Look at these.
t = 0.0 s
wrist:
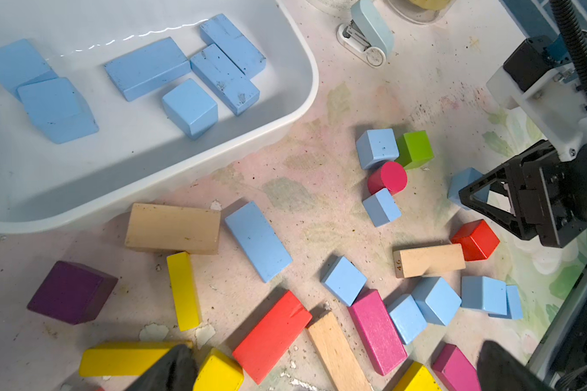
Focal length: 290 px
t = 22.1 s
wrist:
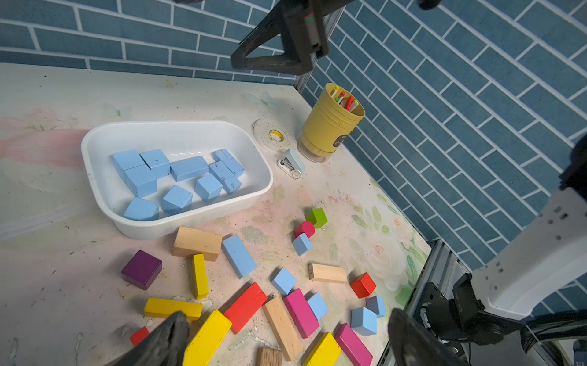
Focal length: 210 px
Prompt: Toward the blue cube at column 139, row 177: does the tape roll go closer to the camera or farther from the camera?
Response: closer

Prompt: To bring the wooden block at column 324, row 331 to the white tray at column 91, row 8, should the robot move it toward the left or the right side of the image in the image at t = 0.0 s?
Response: left

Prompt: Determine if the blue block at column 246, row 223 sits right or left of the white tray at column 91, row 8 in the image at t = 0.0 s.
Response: right

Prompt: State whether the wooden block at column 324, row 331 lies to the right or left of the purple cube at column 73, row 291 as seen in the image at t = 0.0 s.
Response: right

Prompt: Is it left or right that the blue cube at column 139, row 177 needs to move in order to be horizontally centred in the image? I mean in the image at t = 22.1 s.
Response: right

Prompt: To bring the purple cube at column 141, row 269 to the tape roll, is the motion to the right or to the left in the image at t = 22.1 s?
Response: right

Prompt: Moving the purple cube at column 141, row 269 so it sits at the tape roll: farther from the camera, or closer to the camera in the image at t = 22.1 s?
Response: farther

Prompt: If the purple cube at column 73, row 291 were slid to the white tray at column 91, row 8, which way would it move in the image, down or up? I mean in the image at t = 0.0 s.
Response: up

